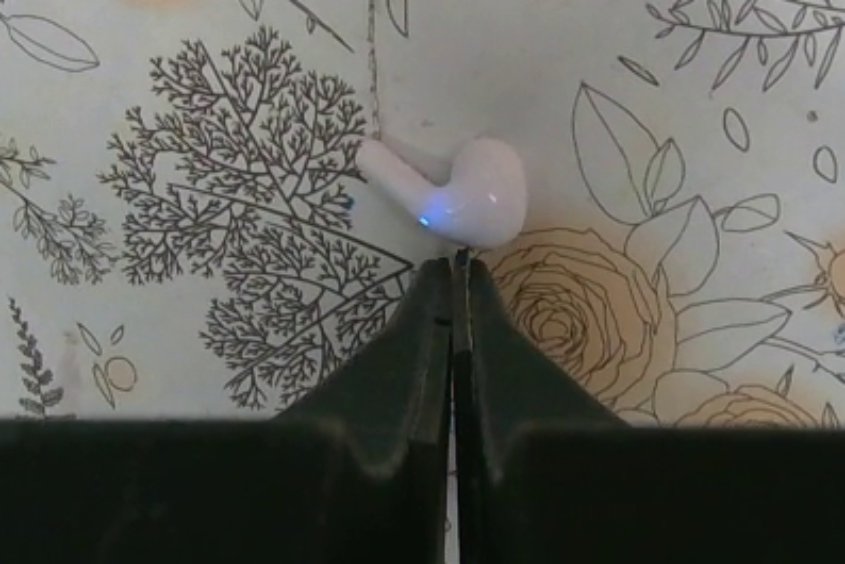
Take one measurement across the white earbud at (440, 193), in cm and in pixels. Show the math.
True size ~ 2.6 cm
Opposite edges: (386, 193), (526, 193)
Size in the image = 526 - 386 = 140 px
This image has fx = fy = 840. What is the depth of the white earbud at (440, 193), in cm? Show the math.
Distance = focal length * true size / size in the image = 840 * 2.6 / 140 = 15.6 cm
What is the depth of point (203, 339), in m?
0.166
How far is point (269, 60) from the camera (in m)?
0.152
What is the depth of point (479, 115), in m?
0.147
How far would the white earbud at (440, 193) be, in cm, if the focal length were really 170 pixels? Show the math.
Distance = focal length * true size / size in the image = 170 * 2.6 / 140 = 3.2 cm
